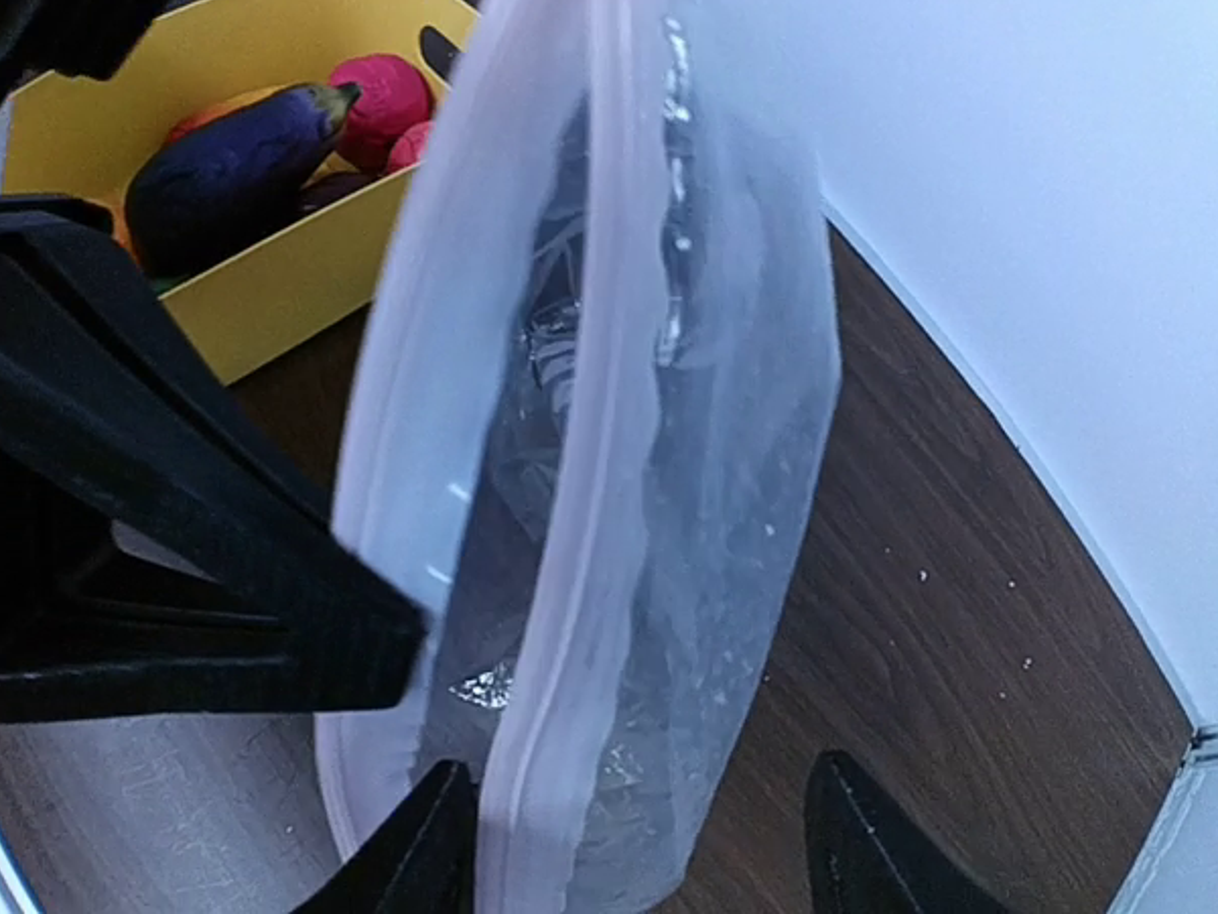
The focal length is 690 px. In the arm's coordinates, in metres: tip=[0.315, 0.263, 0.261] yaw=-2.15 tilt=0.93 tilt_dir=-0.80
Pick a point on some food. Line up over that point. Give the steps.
Food: pixel (220, 191)
Where the gripper would land: (498, 767)
Gap right in the picture ≈ -0.174 m
Gap up in the picture ≈ 0.244 m
Picture right, in the arm's axes = (cos(yaw), sin(yaw)) = (cos(-2.15), sin(-2.15)) = (-0.547, -0.837)
Picture up, in the arm's axes = (-sin(yaw), cos(yaw)) = (0.837, -0.547)
Move = gap right × picture right + gap up × picture up = -0.174 × (-0.547, -0.837) + 0.244 × (0.837, -0.547) = (0.299, 0.012) m
Target = tip + move = (0.315, 0.263) + (0.299, 0.012) = (0.614, 0.275) m
Length of the move = √(0.299² + 0.012²) = 0.299 m
Lined up before moving (within 0.02 m)? 0.299 ≥ 0.02, so no
